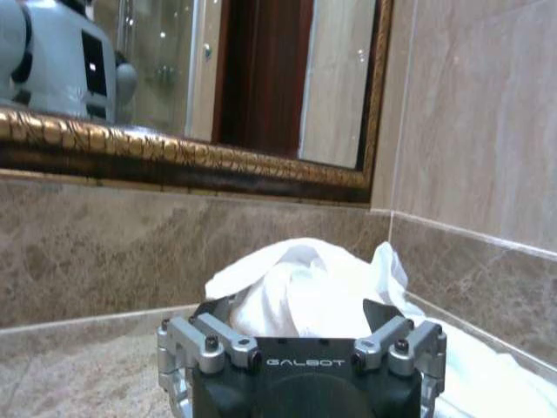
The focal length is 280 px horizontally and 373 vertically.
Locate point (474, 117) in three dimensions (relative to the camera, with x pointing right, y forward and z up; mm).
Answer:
(343, 500, 124)

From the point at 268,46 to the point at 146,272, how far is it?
0.890m

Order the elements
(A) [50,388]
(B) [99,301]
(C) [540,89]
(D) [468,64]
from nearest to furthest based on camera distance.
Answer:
(A) [50,388] → (B) [99,301] → (C) [540,89] → (D) [468,64]

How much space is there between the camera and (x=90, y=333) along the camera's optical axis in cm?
28.7

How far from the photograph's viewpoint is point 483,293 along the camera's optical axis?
462 millimetres

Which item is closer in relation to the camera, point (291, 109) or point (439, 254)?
point (439, 254)

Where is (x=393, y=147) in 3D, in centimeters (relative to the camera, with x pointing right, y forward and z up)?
(24.5, 61.9, 10.5)

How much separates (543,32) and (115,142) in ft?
2.016

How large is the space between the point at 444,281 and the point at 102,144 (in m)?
0.557

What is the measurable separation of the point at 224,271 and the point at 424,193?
1.371 feet

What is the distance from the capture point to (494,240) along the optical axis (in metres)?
0.455

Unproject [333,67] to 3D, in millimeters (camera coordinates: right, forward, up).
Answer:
(145, 787, 300)

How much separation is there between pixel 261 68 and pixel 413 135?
0.678 m

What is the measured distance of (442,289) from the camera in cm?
51.5

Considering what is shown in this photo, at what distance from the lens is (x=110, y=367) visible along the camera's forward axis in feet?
0.798

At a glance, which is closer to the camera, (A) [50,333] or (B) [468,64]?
(A) [50,333]

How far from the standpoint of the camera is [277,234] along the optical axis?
0.459 m

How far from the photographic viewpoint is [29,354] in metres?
0.245

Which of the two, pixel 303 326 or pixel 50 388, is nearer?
pixel 50 388

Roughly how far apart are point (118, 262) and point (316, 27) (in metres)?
0.762

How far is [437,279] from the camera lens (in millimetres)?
524

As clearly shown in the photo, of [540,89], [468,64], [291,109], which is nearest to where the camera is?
[540,89]

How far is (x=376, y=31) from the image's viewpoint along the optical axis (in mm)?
547
